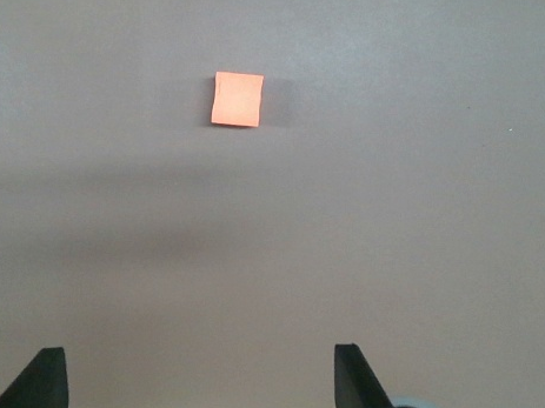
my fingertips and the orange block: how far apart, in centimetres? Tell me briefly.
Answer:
44.6 cm away.
